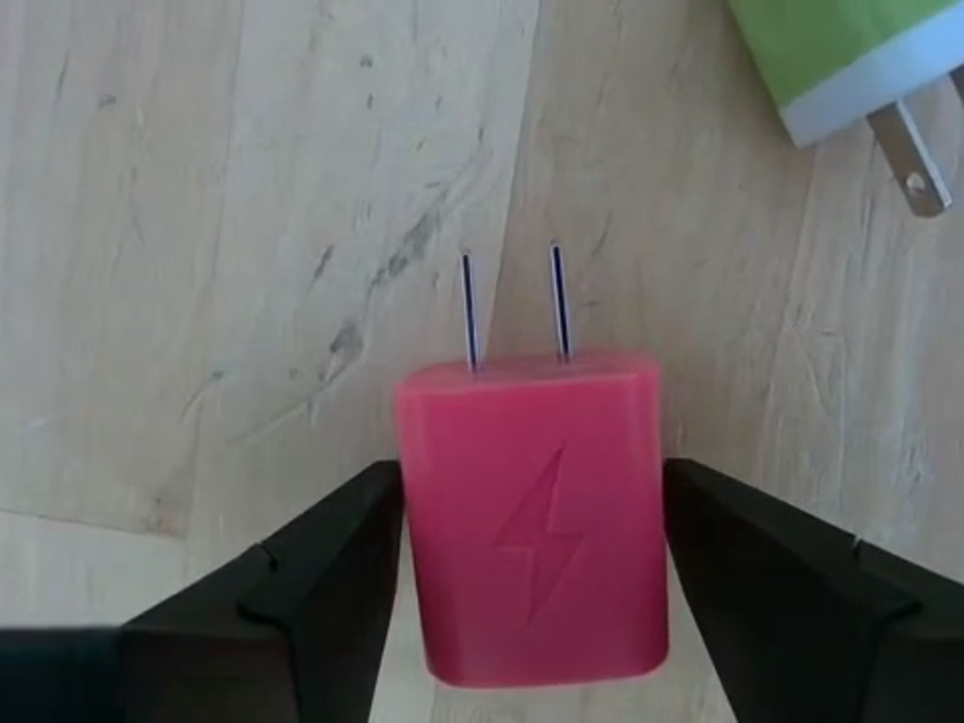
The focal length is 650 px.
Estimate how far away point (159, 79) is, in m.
0.099
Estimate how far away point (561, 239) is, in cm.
10.2
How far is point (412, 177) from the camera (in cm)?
10.1
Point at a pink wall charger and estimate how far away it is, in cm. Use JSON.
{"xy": [535, 527], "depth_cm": 8.7}
